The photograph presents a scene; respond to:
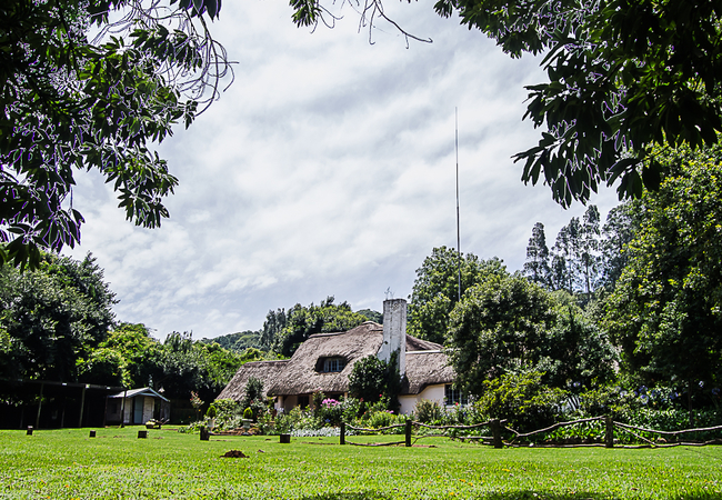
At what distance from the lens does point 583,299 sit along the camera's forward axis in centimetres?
6575

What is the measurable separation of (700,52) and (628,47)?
441 mm

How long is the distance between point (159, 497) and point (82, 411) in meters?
28.3

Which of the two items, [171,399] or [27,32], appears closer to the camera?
[27,32]

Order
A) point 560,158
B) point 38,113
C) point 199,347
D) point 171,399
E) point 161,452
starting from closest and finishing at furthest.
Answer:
point 560,158
point 38,113
point 161,452
point 171,399
point 199,347

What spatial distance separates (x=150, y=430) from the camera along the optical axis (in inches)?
1030

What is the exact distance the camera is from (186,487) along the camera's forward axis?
6.01m

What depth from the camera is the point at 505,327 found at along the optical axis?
21188mm

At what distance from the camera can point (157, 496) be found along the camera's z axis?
5.40 meters

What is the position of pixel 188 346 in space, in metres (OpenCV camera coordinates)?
(-15.75, 8.76, 44.25)

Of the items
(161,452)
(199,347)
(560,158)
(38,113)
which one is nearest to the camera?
(560,158)

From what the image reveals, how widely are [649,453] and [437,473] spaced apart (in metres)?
6.20

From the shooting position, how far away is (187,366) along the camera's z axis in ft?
131

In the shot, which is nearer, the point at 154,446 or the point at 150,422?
the point at 154,446

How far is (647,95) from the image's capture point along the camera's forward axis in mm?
3373

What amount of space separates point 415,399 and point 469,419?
431 inches

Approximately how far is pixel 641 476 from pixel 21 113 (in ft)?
27.8

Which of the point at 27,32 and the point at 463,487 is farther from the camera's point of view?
the point at 463,487

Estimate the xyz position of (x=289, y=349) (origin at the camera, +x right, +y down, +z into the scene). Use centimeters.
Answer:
(-769, 1067, 5209)

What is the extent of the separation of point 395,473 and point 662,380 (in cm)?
1368

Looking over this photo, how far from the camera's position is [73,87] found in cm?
465

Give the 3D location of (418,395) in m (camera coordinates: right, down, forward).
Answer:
(3.42, 8.66, 29.00)

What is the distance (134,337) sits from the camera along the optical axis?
47656 mm
